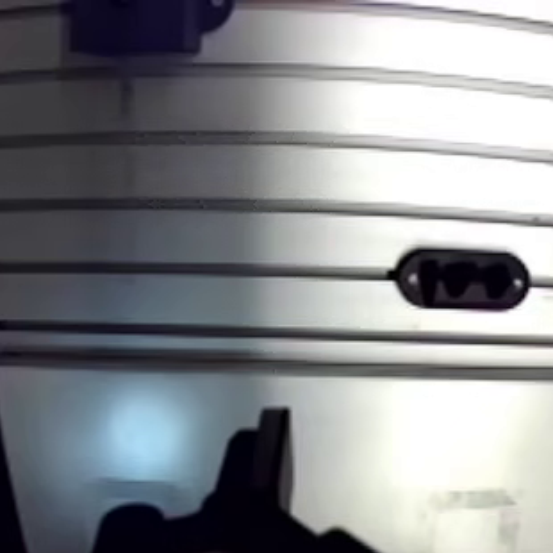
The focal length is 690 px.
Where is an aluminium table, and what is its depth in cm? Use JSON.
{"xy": [298, 177], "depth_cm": 48.8}
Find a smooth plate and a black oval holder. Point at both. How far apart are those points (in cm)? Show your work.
Smooth plate: at (354, 429), depth ≈ 55.6 cm
Black oval holder: at (464, 279), depth ≈ 50.2 cm
Difference across the image ≈ 14.3 cm
Depth difference = 55.6 - 50.2 = 5.4 cm
Total distance = sqrt(difference across the image^2 + depth difference^2) = sqrt(14.3^2 + 5.4^2) = 15.3 cm
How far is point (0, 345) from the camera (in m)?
0.523
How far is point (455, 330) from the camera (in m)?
0.540
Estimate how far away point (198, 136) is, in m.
0.477
